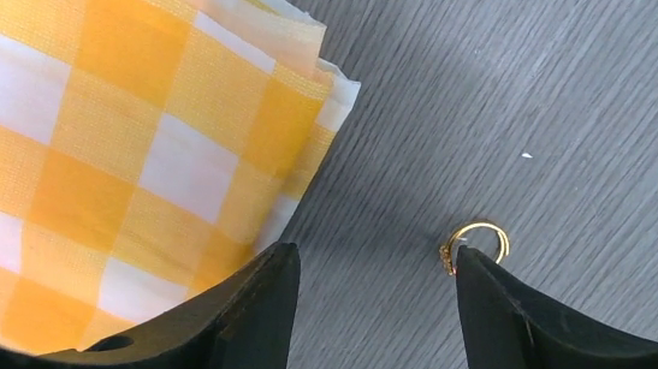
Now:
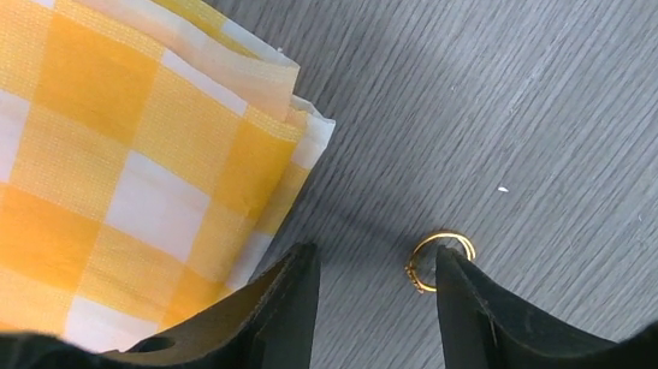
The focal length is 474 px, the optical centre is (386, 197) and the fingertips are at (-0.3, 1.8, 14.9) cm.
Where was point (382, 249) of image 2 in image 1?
[405, 216]
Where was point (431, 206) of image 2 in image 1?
[454, 172]
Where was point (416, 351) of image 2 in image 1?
[439, 323]
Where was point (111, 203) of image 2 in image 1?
[144, 165]
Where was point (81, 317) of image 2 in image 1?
[114, 280]
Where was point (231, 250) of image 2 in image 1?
[259, 211]
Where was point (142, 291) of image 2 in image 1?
[172, 254]
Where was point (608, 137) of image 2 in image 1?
[633, 102]
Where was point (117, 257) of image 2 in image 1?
[149, 219]
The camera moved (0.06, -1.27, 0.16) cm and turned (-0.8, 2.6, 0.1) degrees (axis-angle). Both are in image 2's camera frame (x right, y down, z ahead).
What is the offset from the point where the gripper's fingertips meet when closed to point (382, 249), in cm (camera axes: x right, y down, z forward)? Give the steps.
Match in image 1: (405, 216)
Lens distortion: small
With the camera's turn undone = (405, 216) rotated by (0.8, -2.6, -0.1) degrees = (384, 209)
Parallax in y = 209 - 249 = -40 px
Pixels from centre = 209 - 197 = 12 px
Depth = (focal length × move down - pixels from centre × move ahead) / parallax = (474 × (-1.27) - 12 × 0.16) / (-40) = (-601.98 - 1.92) / (-40) = -603.9 / (-40) = 15.1 cm
Right of the camera = (x - centre x) × depth / focal length = (382 - 386) × 15.1 / 474 = -0.1 cm
Down from the camera = (y - centre y) × depth / focal length = (249 - 197) × 15.1 / 474 = 1.7 cm
From the fingertips = (right, down, depth) - fingertips = (-0.1, 1.7, 15.1) - (-0.3, 1.8, 14.9) = (0.2, -0.1, 0.2) cm
If I closed now, would that point be between the fingertips? yes
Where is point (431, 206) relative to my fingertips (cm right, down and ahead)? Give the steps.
Match in image 1: (454, 172)
Lens distortion: small
With the camera's turn undone = (454, 172) rotated by (0.8, -2.6, -0.1) degrees = (432, 165)
Parallax in y = 165 - 206 = -41 px
Pixels from centre = 165 - 197 = -32 px
Depth = (focal length × move down - pixels from centre × move ahead) / parallax = (474 × (-1.27) - (-32) × 0.16) / (-41) = (-601.98 - (-5.12)) / (-41) = -596.86 / (-41) = 14.6 cm
Right of the camera = (x - centre x) × depth / focal length = (431 - 386) × 14.6 / 474 = 1.4 cm
Down from the camera = (y - centre y) × depth / focal length = (206 - 197) × 14.6 / 474 = 0.3 cm
From the fingertips = (right, down, depth) - fingertips = (1.4, 0.3, 14.6) - (-0.3, 1.8, 14.9) = (1.7, -1.5, -0.3) cm
If I closed now, would that point be between the fingertips? maybe
